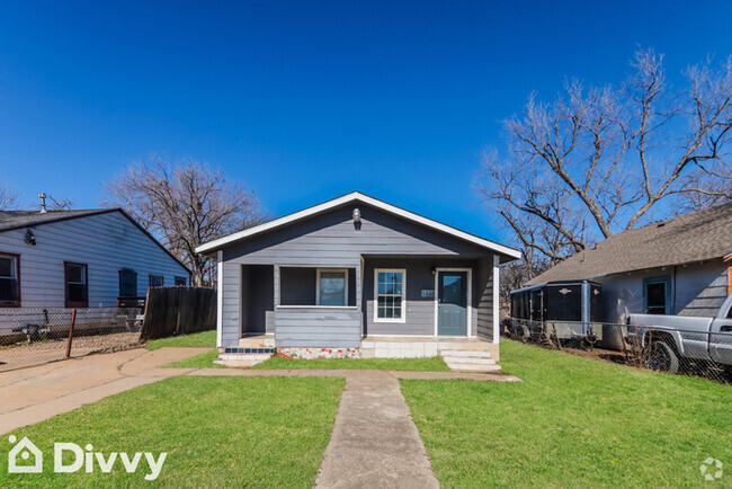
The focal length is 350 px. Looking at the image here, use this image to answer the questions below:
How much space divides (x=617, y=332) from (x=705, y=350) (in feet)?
16.1

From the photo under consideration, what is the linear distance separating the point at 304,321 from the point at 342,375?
221 centimetres

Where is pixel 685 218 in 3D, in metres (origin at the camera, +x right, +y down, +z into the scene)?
(12.88, -1.07, 14.05)

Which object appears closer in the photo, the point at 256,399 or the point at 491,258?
the point at 256,399

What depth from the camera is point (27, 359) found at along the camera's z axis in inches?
323

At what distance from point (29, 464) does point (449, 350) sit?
7.66m

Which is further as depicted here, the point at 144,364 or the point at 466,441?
the point at 144,364

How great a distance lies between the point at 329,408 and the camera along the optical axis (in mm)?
4973

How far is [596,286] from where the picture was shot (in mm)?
12562

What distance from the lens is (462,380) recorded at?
22.4 feet

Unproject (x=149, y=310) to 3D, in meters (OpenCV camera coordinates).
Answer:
(-7.14, 2.17, 11.47)

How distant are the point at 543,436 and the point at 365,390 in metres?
2.86

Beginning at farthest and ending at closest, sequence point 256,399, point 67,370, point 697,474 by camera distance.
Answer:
point 67,370 → point 256,399 → point 697,474

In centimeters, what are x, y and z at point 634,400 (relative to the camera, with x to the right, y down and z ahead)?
(426, 247, 552)

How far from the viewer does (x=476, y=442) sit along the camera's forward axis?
3.85 meters

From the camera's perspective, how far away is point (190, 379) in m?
6.68

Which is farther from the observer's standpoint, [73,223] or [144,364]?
[73,223]

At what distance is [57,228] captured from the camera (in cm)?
1174

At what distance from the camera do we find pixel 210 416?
4.55 meters

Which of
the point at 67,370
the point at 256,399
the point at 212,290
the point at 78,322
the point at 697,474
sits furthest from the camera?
the point at 212,290

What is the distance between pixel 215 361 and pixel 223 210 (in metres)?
18.6

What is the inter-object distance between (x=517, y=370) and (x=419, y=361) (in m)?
2.19

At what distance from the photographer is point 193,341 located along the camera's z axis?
11.7 meters
